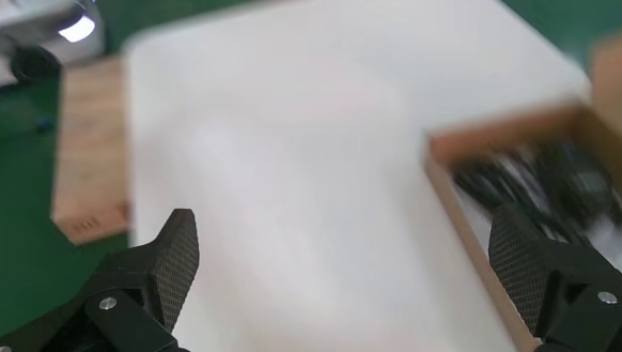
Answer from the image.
Q: Quick one: depth of the spot at pixel x=478, y=180 in inches? No need to be exact.
A: 18 inches.
Q: Which is farther away in this picture, the spot at pixel x=52, y=326 or the box wall at x=463, y=217?
A: The box wall at x=463, y=217 is deeper.
Q: camera to the spot at pixel x=196, y=127 distance pls
I need it in inches. No need to be exact.
A: 24 inches, roughly.
Q: The spot at pixel x=616, y=226 and the spot at pixel x=378, y=107: which one is nearer to the camera?
A: Closer: the spot at pixel x=616, y=226
Q: How far apart, point to point, are the spot at pixel x=616, y=226 and the box wall at x=463, y=217 in inches? No need to be exact.
A: 5 inches
